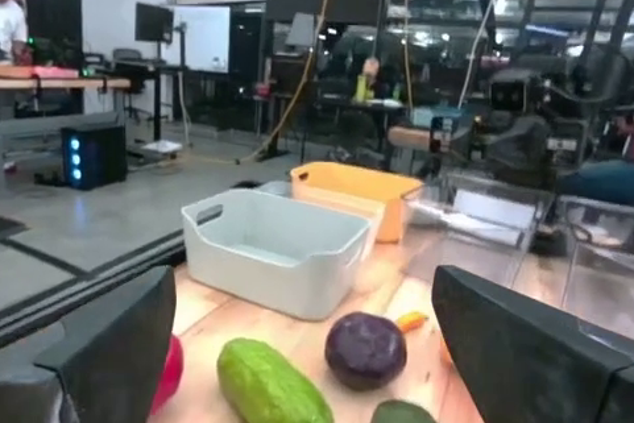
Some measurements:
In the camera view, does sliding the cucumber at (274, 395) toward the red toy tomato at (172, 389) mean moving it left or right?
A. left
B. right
A. left
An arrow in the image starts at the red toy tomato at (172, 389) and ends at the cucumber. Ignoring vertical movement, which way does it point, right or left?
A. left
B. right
B. right
